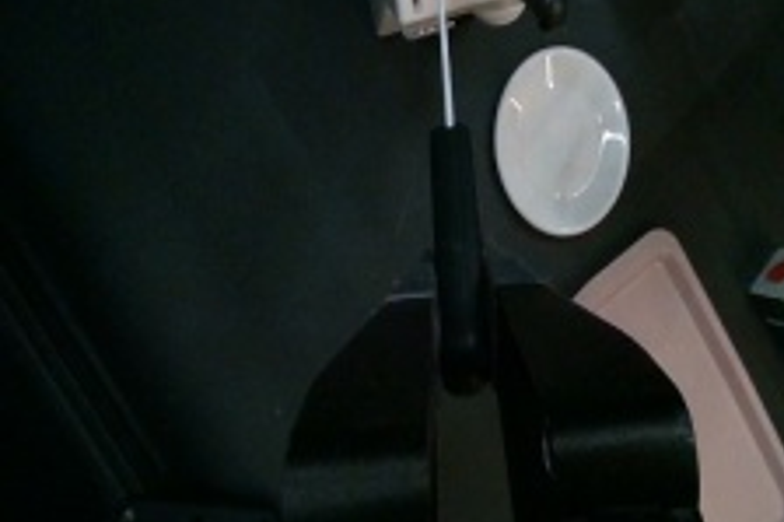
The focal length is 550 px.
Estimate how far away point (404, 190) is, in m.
0.36
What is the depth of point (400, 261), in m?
0.36
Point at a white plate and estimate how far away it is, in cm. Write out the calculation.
Position in the image: (565, 134)
Opposite edges: (495, 141), (628, 141)
Apparent size = 628 - 495 = 133 px
True size: about 9.3 cm
Depth = focal length * true size / apparent size = 550 * 9.3 / 133 = 38.5 cm
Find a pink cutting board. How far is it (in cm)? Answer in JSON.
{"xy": [719, 425], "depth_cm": 38.9}
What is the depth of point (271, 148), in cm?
35.0
